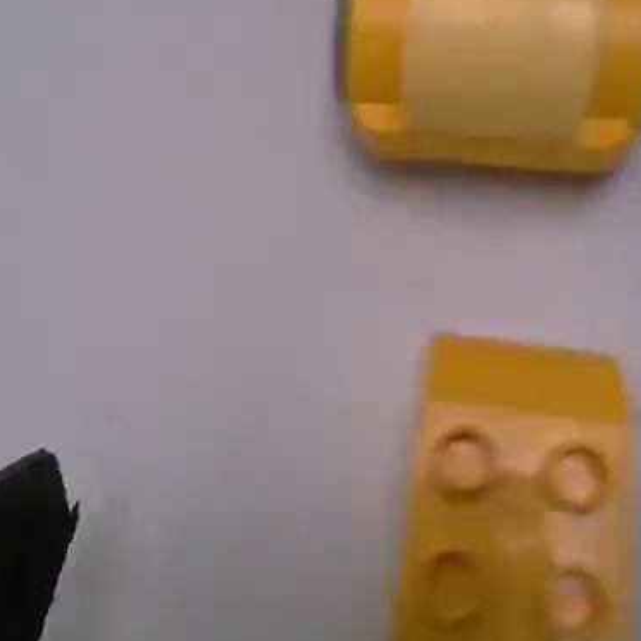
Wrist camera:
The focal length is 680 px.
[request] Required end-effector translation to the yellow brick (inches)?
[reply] right by 0.7 inches / down by 0.1 inches / back by 0.1 inches
